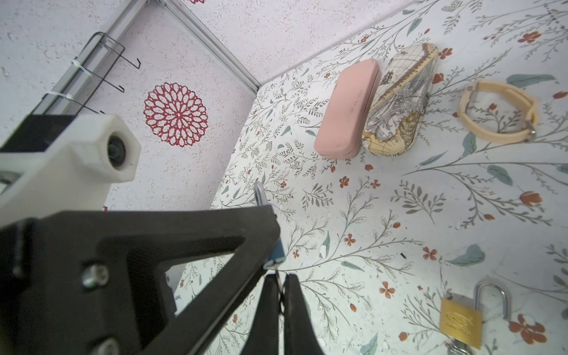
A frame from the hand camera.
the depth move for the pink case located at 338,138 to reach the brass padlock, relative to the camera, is closer
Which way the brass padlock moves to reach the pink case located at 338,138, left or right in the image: left.
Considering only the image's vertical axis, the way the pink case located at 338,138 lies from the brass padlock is up.
